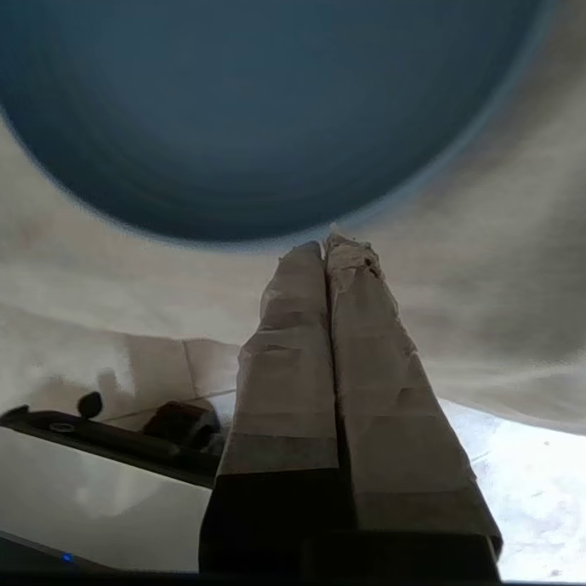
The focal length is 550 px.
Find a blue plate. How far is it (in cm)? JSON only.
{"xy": [233, 105], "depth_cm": 20.1}
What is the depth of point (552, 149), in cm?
16.9
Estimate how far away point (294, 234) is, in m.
0.178
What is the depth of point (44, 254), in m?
0.229
